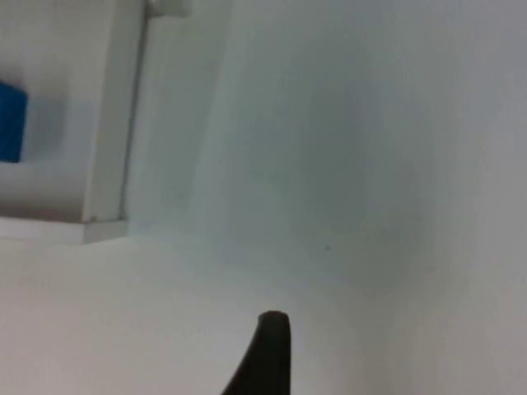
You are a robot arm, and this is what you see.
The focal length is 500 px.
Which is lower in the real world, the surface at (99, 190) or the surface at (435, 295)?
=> The surface at (435, 295).
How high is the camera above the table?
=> 34.9 centimeters.
